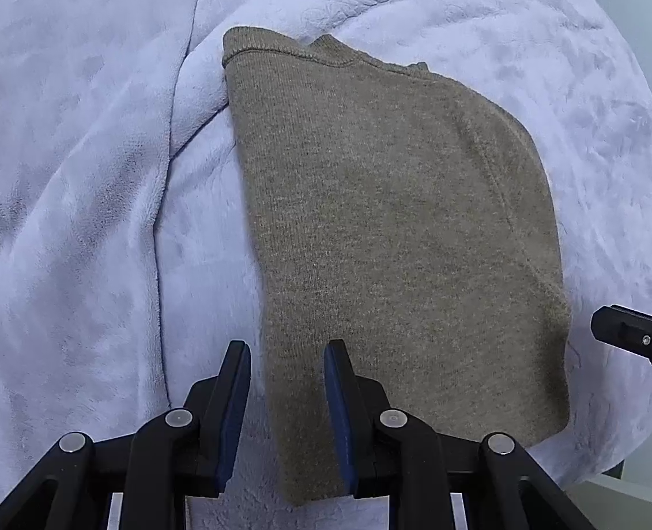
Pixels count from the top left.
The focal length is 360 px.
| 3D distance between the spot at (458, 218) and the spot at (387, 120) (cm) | 6 |
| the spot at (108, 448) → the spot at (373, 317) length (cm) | 12 |
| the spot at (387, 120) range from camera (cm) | 18 |
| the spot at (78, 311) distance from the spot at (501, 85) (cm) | 36 |
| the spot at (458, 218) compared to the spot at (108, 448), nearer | spot at (108, 448) |
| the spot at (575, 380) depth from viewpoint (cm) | 21 |
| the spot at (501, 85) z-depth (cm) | 26 |
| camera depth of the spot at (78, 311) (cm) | 16 |
